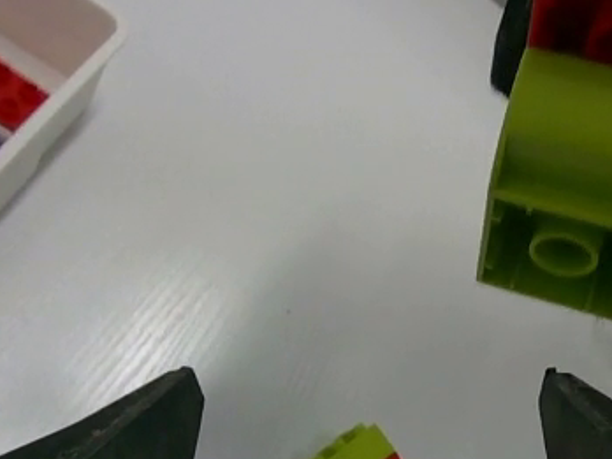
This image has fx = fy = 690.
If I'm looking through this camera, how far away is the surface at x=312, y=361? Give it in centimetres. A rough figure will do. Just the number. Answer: 41
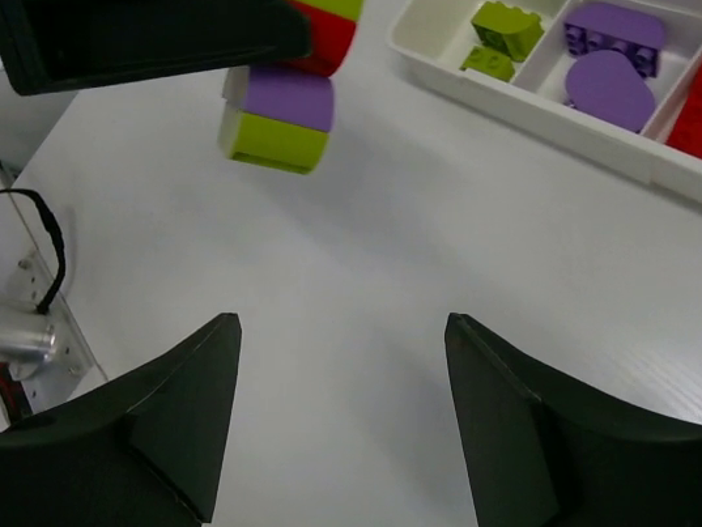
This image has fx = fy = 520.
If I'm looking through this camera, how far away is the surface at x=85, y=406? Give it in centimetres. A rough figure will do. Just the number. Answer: 8
